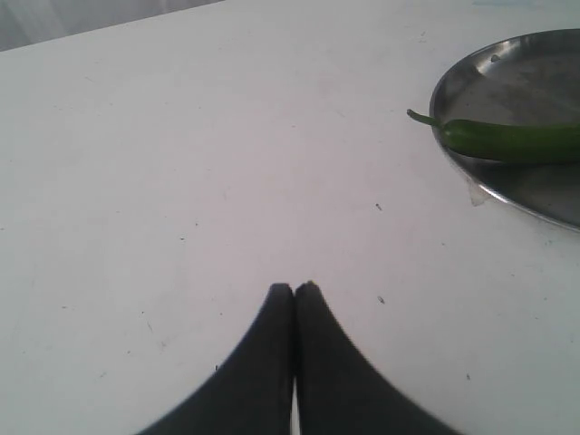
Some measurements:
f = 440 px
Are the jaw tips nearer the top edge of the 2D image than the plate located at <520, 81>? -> No.
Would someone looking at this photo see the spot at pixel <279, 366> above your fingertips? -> No.
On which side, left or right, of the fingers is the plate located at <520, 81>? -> Easy: right.
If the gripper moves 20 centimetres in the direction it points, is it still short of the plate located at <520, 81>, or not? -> Yes.
